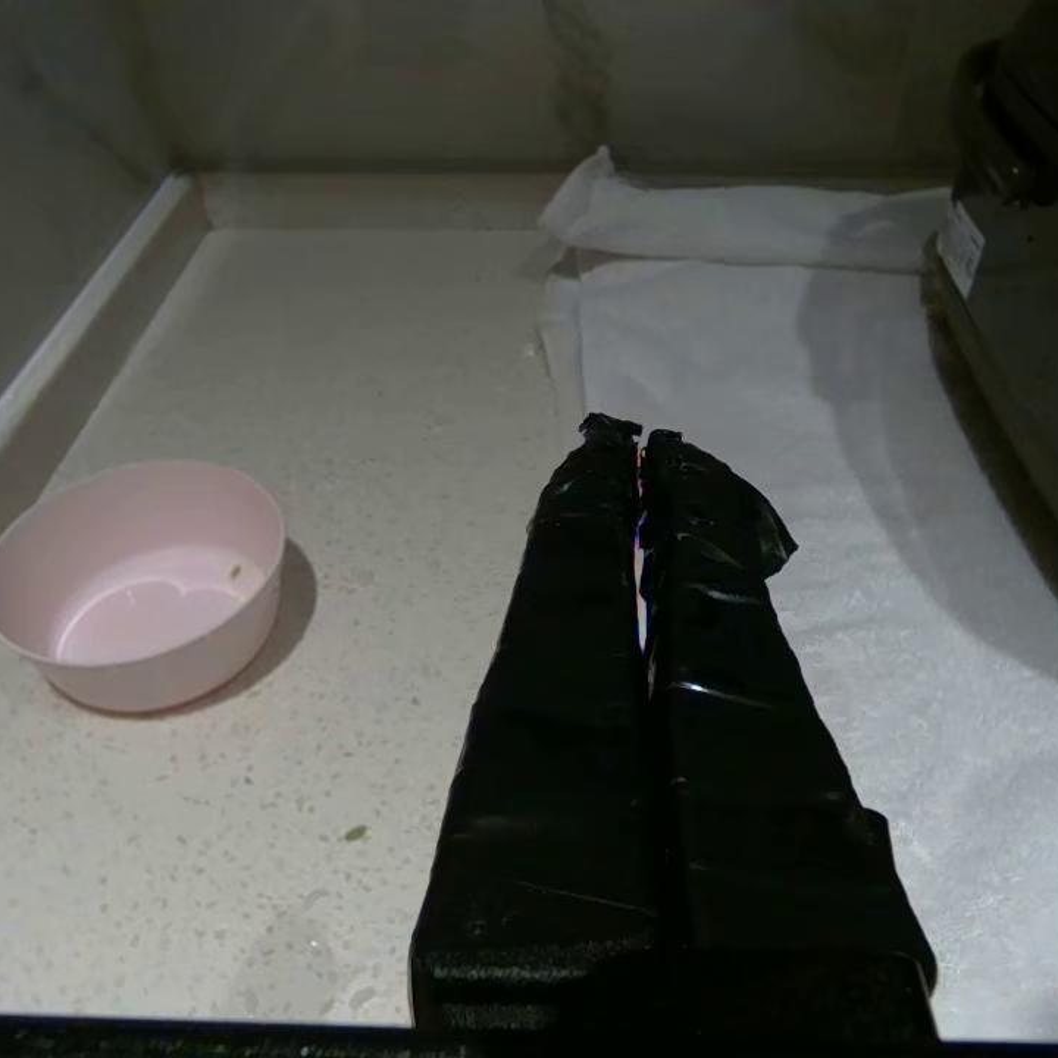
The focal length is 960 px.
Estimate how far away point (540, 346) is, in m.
0.561
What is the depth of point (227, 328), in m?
0.578
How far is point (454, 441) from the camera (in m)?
0.501
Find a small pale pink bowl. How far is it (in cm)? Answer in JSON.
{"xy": [134, 570], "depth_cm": 42.5}
